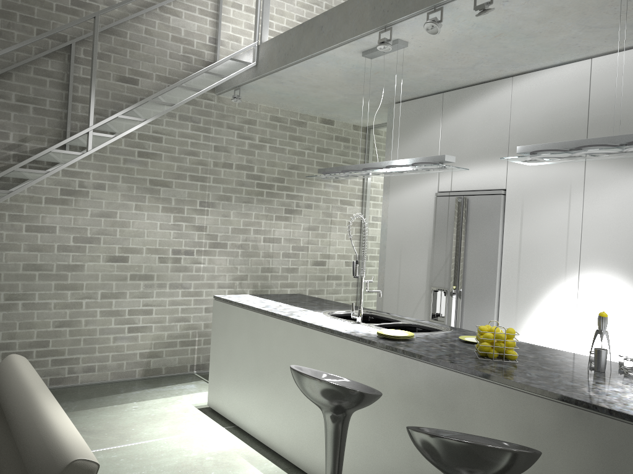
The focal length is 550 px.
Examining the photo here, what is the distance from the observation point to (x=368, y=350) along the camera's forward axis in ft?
10.1

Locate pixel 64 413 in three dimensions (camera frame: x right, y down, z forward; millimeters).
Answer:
(-1124, 788, 2446)

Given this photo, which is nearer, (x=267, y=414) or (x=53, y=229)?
(x=267, y=414)

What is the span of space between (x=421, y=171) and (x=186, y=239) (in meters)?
2.88

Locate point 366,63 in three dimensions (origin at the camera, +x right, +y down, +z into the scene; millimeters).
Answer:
(417, -1441, 4540)

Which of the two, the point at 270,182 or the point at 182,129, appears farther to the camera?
the point at 270,182

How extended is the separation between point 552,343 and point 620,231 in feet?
3.25

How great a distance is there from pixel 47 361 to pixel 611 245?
4810 millimetres

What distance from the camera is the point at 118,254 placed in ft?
17.6

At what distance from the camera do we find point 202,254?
586 centimetres

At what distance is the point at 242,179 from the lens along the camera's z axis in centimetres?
611

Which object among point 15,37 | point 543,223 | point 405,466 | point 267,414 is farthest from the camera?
point 15,37

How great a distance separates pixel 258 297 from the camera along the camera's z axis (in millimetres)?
4757

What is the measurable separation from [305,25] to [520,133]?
6.49 feet

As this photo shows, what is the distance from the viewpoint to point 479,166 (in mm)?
4850

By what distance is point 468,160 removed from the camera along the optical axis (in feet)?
16.3

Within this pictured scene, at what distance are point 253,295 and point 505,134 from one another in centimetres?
258

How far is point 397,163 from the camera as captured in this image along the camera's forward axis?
389cm

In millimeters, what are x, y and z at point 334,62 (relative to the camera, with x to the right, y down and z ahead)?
(147, -1458, 4559)

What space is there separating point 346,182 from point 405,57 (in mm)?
2742

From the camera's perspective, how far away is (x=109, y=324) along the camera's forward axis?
210 inches

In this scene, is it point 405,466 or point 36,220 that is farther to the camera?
point 36,220

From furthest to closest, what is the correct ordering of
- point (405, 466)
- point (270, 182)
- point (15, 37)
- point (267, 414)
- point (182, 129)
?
point (270, 182) → point (182, 129) → point (15, 37) → point (267, 414) → point (405, 466)
